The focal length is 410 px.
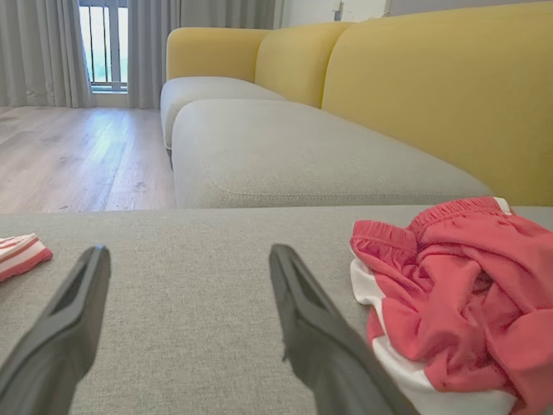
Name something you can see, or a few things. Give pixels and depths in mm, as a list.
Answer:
- shorts (485,299): 271 mm

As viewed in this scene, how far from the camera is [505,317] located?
26.7cm

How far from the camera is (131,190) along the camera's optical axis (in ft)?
5.23

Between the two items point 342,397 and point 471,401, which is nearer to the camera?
point 342,397

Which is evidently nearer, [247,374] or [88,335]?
[88,335]

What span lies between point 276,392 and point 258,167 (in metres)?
0.56

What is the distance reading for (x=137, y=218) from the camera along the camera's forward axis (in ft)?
1.43

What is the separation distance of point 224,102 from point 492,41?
821 millimetres

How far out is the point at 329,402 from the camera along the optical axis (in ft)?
0.25

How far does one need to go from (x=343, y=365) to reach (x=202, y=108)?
1.36m

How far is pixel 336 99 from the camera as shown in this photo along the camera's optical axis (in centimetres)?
164.6

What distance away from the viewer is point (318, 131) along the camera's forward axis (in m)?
1.05

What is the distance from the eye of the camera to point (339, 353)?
0.08 m

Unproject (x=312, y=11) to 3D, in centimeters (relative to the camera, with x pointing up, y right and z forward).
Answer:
(126.9, 21.9, 276.7)

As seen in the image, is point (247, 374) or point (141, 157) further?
point (141, 157)

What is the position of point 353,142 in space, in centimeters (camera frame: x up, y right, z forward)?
(14.6, 16.7, 97.4)

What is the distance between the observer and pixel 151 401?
0.21 m

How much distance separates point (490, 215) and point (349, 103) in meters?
1.27
